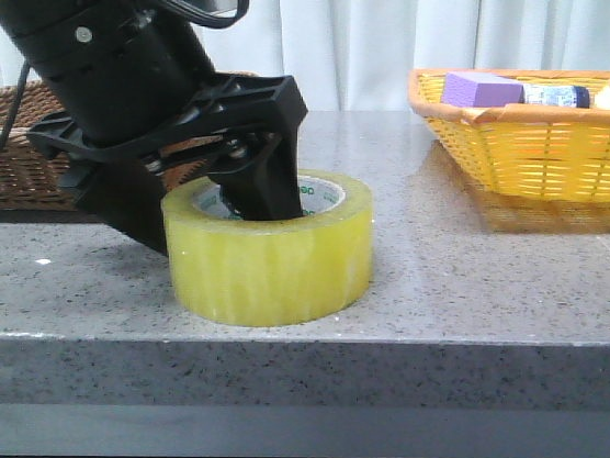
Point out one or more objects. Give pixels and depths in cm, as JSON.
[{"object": "yellow tape roll", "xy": [225, 267], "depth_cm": 24.8}, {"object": "purple foam block", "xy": [460, 89], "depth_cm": 58.1}, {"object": "brown wicker basket", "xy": [30, 177], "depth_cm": 38.0}, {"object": "dark labelled bottle", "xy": [550, 95], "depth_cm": 63.7}, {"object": "white curtain", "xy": [347, 55], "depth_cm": 83.6}, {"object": "yellow woven basket", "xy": [515, 154], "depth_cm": 34.2}]
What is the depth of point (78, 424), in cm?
29.5
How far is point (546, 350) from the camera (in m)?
0.250
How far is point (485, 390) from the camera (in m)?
0.260
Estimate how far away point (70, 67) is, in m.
0.214
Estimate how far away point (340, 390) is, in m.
0.262
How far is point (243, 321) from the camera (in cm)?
25.8
